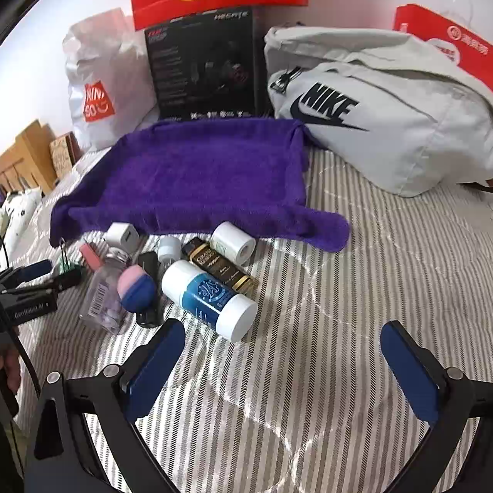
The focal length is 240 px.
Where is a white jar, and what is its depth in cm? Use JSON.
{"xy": [233, 241], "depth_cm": 20.3}
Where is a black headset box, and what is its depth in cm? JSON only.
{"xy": [204, 65], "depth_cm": 30.7}
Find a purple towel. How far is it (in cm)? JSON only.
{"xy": [201, 177], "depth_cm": 29.2}
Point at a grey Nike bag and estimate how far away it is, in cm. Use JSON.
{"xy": [393, 131], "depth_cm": 21.8}
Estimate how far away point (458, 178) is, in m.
0.23
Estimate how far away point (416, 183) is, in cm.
25.6
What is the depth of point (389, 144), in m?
0.23
